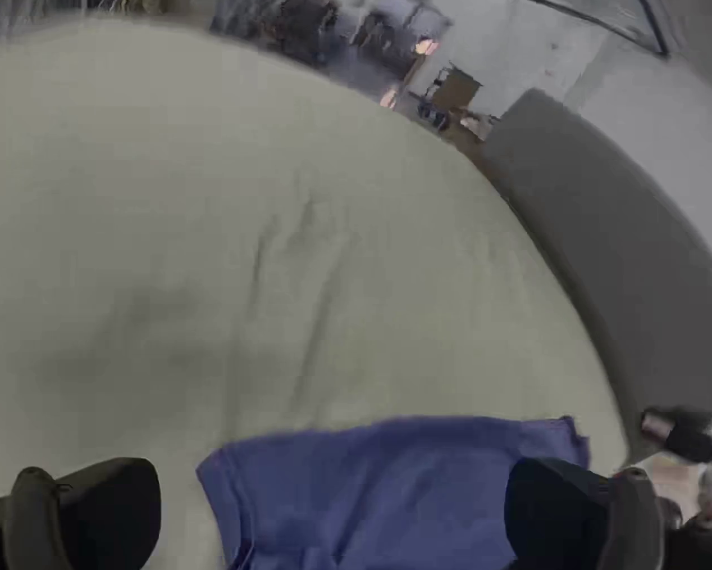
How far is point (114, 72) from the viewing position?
17.07 inches

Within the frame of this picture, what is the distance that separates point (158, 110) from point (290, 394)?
1.593 ft

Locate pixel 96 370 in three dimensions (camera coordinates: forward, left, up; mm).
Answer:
(165, 176, -56)

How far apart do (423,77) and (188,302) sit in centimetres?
780.3

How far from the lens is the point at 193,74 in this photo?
56.7cm

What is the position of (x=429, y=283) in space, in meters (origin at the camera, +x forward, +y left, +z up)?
(0.449, -0.104, 0.003)

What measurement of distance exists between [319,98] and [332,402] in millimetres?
851

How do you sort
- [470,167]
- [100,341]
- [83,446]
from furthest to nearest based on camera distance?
[470,167]
[100,341]
[83,446]

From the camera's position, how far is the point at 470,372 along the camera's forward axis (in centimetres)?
37.4

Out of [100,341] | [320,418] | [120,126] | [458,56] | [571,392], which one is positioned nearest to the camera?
[100,341]

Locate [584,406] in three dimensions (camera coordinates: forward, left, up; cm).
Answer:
(51.9, -47.4, -23.7)

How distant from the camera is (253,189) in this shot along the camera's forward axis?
0.38m

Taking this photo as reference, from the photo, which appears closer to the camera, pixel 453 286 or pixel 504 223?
pixel 453 286

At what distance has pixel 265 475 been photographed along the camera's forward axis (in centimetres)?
18.5

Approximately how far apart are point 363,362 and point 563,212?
109.1 centimetres

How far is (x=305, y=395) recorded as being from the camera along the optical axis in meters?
0.24

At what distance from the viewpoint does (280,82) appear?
0.78 meters

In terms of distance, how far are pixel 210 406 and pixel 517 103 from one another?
1.65 m

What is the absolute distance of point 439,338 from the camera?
0.38 metres

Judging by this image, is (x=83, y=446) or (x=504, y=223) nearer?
(x=83, y=446)

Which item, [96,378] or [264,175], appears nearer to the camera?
[96,378]

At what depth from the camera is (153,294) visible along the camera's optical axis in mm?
225

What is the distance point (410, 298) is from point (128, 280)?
313mm
